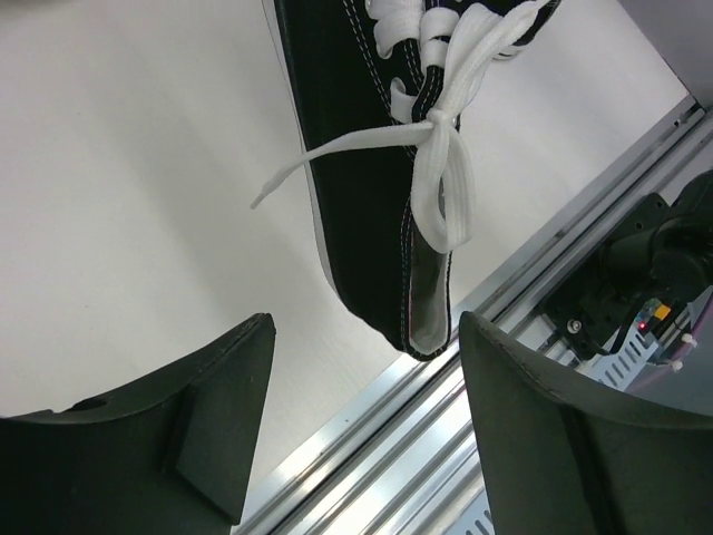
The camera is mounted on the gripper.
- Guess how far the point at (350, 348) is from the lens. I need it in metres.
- 0.357 m.
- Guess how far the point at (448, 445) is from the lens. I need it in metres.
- 0.363 m.
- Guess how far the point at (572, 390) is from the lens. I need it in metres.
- 0.080 m.
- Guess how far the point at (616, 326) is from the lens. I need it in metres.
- 0.411 m.
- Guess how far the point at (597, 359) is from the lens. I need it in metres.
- 0.410 m.
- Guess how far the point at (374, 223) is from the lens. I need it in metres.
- 0.191 m.
